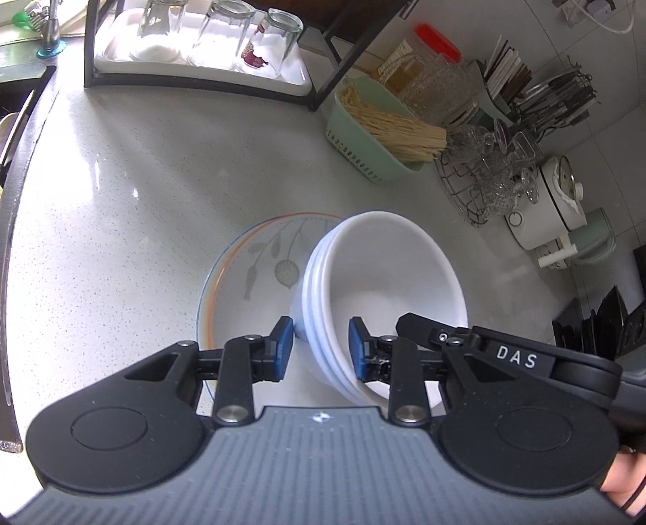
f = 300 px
In this image, pixel <425, 106> is behind pixel <385, 280> by roughly 8.0 inches.
Relative to the camera, pixel <210, 200> sits at a depth of 9.9 inches.
The 3D distance between pixel <468, 397> and pixel <425, 106> comes to 17.6 inches.
For pixel <420, 89> versus pixel <468, 397>, closer to the camera is pixel <468, 397>.
Measured from the camera, pixel <69, 179> is 7.2 inches away.
The distance from the camera to pixel <503, 284> is 19.3 inches.
